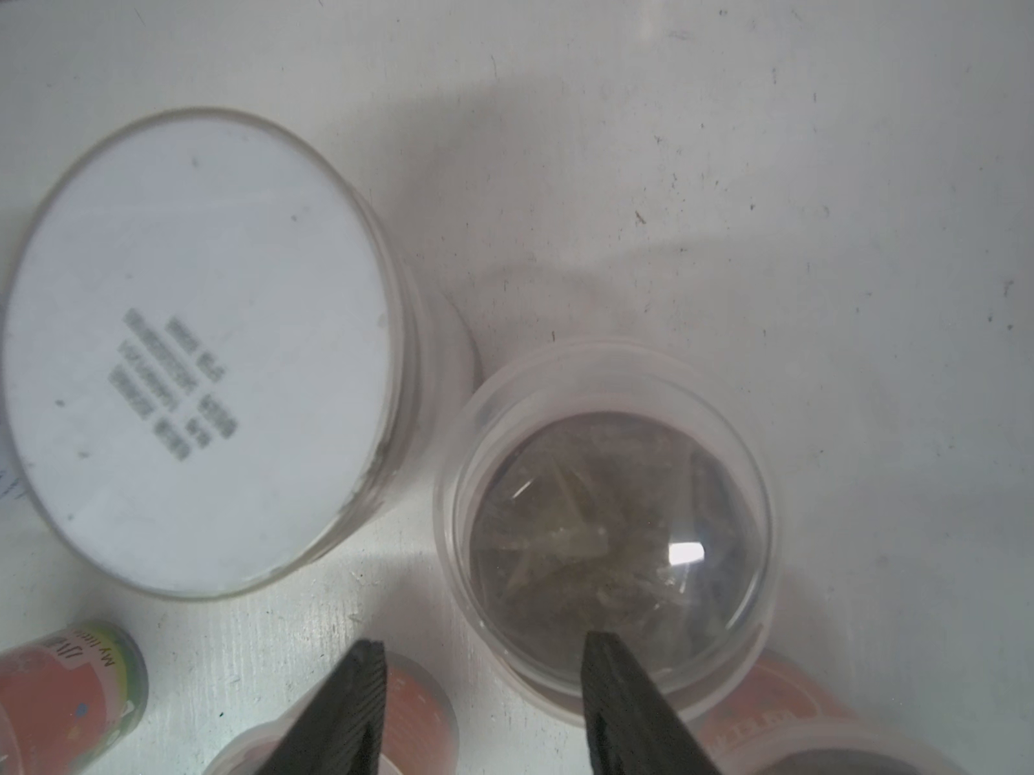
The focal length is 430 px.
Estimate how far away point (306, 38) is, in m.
0.181
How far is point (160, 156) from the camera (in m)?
0.079
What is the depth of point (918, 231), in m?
0.145
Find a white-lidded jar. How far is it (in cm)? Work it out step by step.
Pixel: (241, 367)
Endpoints: (35, 498), (373, 215)
Size in pixels = sqrt((373 - 35)^2 + (498 - 215)^2) = 441 px
Real size ≈ 8.3 cm
Depth = focal length * real size / size in pixels = 430 * 8.3 / 441 = 8.1 cm
